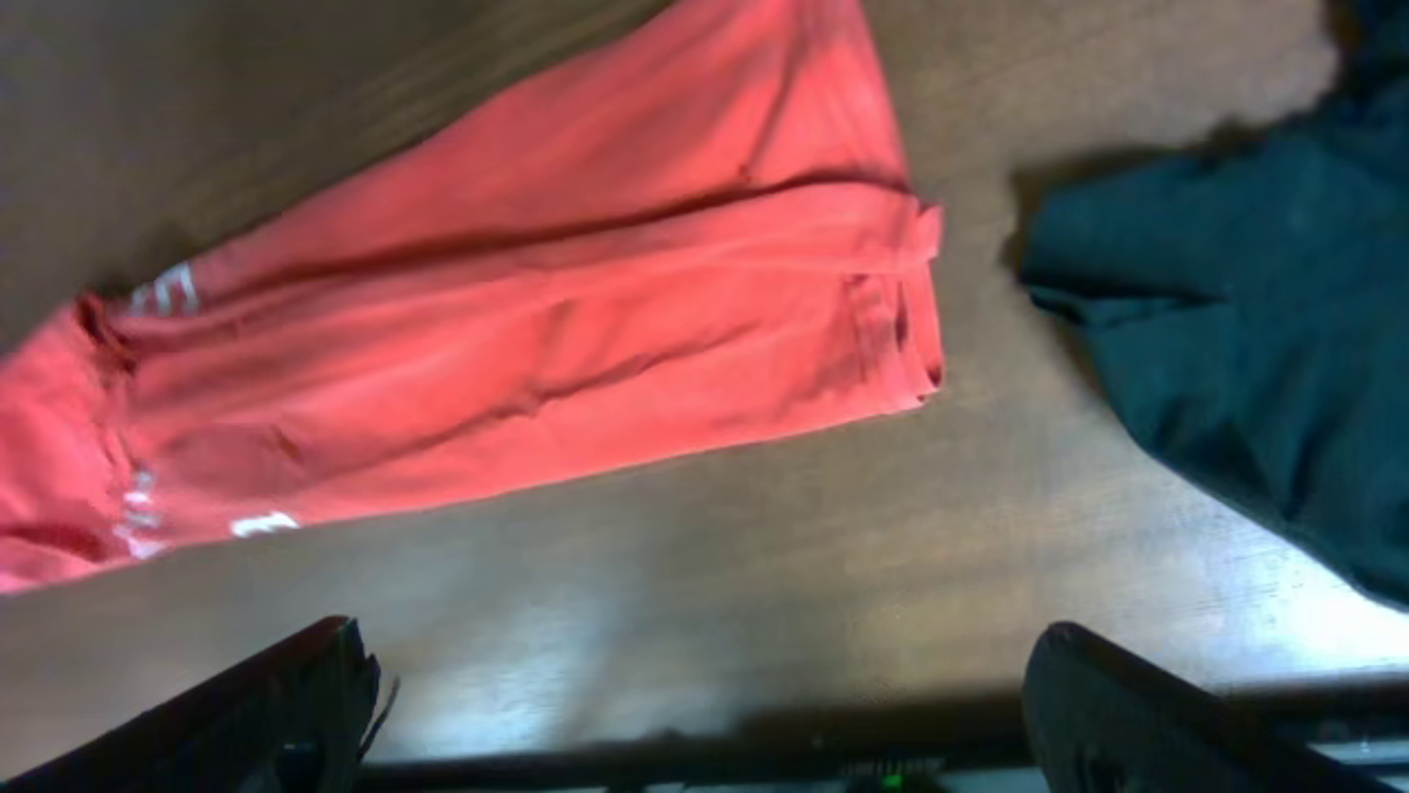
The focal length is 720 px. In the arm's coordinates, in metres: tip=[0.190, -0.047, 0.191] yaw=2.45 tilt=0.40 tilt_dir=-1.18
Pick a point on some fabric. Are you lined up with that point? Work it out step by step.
Fabric: at (608, 287)
Spot straight below the gripper: (879, 371)
Error right in the picture ~ -0.112 m
Error up in the picture ~ 0.027 m
Picture right, in the arm's axes = (cos(yaw), sin(yaw)) = (cos(2.45), sin(2.45)) = (-0.770, 0.638)
Picture up, in the arm's axes = (-sin(yaw), cos(yaw)) = (-0.638, -0.770)
Move = error right * picture right + error up * picture up = -0.112 * (-0.770, 0.638) + 0.027 * (-0.638, -0.770) = (0.069, -0.092) m
New position = tip + move = (0.190, -0.047) + (0.069, -0.092) = (0.259, -0.139) m
Distance to move = sqrt(0.069**2 + (-0.092)**2) = 0.115 m
Lined up (within 0.02 m)? 0.115 >= 0.02, so no
